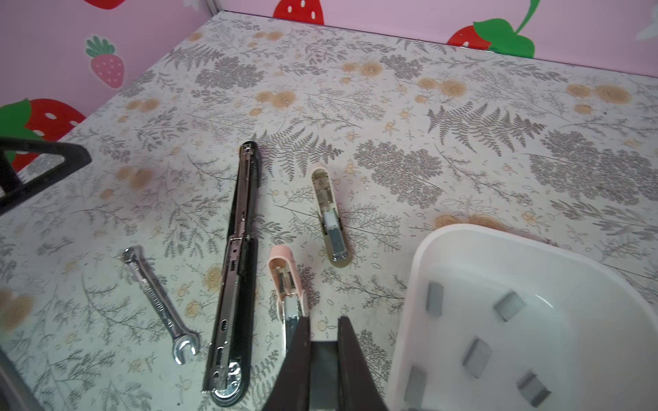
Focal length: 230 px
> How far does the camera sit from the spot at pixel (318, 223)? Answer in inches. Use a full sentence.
Seen from the camera, the spot at pixel (318, 223) lies at a depth of 11.6 inches.
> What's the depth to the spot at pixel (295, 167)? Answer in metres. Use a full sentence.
The spot at pixel (295, 167) lies at roughly 0.342 metres from the camera.
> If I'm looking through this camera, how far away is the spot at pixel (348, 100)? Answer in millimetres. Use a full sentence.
Along the camera's viewing axis, the spot at pixel (348, 100) is 400 millimetres out.
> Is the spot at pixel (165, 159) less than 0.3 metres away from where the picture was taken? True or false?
false
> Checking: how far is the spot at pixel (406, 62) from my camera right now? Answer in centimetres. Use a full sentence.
From the lens, the spot at pixel (406, 62) is about 43.2 centimetres away.
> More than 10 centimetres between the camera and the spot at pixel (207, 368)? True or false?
true
